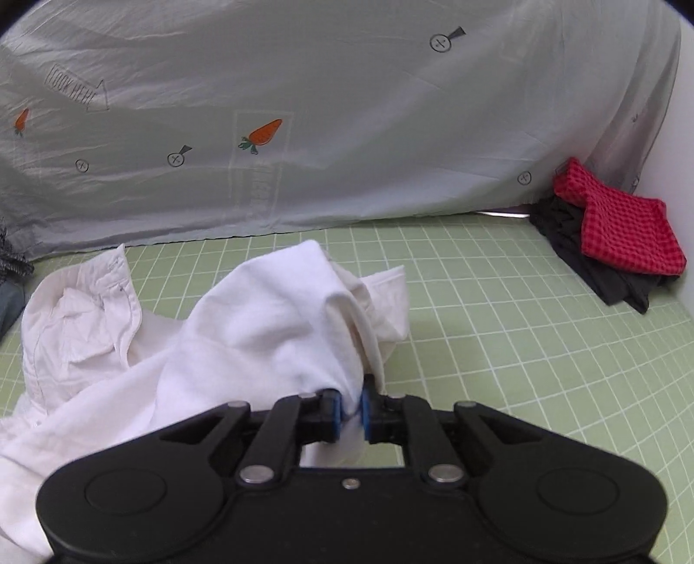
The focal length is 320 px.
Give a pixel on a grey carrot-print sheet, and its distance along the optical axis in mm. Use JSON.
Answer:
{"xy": [347, 108], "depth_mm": 378}

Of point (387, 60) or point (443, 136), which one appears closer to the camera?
point (387, 60)

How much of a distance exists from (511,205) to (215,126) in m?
0.507

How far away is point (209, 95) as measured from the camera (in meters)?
0.336

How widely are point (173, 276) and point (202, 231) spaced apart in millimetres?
106

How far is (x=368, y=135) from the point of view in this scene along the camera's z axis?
0.410 metres

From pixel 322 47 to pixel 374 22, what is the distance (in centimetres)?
7.3

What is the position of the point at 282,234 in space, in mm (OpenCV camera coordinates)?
(-109, -97, 478)

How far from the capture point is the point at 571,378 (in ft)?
0.958

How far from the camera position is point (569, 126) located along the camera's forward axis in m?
0.380

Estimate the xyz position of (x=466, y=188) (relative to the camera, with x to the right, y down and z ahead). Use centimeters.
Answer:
(17.6, -17.2, 46.4)

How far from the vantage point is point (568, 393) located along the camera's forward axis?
0.914ft

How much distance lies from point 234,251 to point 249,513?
445 millimetres

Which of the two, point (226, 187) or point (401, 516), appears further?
point (226, 187)

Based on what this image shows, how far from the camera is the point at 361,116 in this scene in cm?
38.8

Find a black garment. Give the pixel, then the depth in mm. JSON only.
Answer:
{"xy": [613, 283], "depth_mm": 385}

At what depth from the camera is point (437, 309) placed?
37.0cm

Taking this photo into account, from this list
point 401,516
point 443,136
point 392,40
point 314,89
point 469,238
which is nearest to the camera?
point 401,516

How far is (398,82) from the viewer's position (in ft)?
1.150
